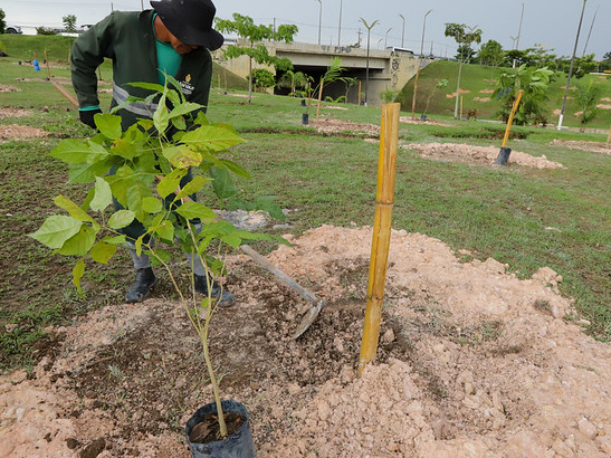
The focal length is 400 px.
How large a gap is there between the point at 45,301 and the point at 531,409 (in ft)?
10.3

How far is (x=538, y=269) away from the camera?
363 centimetres

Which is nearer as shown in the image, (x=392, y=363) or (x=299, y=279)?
(x=392, y=363)

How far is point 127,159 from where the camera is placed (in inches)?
48.0

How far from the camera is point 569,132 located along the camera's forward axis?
20.2 metres

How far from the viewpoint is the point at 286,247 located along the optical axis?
12.6 feet

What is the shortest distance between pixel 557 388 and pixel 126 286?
291cm

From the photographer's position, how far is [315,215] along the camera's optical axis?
15.7 feet

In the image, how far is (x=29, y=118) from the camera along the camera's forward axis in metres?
9.35

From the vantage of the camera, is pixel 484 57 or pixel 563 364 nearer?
pixel 563 364

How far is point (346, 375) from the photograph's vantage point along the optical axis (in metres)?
2.25

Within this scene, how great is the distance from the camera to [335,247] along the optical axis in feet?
12.8

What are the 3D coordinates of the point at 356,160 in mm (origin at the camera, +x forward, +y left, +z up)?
(7939, -1020, 1352)

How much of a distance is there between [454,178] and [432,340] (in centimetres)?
506

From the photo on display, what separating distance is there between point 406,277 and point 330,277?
64 cm

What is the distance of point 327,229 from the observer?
169 inches

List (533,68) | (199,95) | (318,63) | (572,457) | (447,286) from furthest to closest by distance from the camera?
(318,63)
(533,68)
(447,286)
(199,95)
(572,457)

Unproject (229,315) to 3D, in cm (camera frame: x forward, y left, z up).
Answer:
(276, 51, -59)

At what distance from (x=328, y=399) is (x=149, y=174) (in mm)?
1466

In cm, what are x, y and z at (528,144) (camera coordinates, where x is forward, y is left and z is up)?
(1265, -707, 266)

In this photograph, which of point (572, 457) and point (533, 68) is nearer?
point (572, 457)

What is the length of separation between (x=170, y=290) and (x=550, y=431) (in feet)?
8.06

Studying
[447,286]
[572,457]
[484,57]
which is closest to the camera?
[572,457]
